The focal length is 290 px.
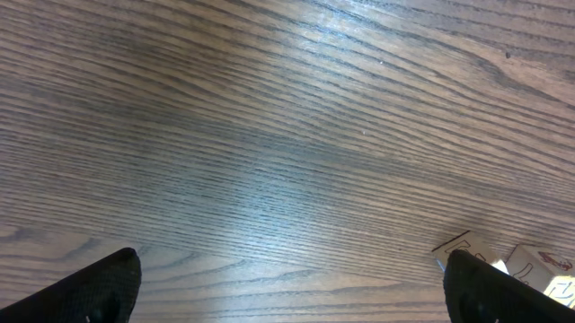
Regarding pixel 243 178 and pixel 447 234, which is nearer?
pixel 243 178

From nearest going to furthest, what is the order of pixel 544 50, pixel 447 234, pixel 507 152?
pixel 544 50
pixel 507 152
pixel 447 234

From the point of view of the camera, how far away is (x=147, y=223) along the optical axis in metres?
0.178

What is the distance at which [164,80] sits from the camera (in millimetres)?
145

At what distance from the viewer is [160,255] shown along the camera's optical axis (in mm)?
188

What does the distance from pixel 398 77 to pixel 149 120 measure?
0.438ft

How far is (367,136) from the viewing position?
16.7 cm

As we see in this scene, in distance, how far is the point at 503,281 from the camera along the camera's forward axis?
0.070m

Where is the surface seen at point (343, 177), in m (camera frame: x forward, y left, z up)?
(0.177, -0.033, -0.009)

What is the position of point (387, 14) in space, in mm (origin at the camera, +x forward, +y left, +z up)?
(142, -48, 72)

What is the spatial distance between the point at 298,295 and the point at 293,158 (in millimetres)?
110

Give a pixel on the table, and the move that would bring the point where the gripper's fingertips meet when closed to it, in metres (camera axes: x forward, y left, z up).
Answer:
[269,135], offset (0.066, 0.010, 0.049)

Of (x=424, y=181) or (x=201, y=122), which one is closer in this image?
(x=201, y=122)

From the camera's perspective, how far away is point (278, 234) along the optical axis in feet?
0.623

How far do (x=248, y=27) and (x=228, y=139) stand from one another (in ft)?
0.191

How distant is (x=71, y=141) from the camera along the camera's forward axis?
0.153m

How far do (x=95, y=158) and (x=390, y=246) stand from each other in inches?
7.53

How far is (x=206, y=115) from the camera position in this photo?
0.505ft
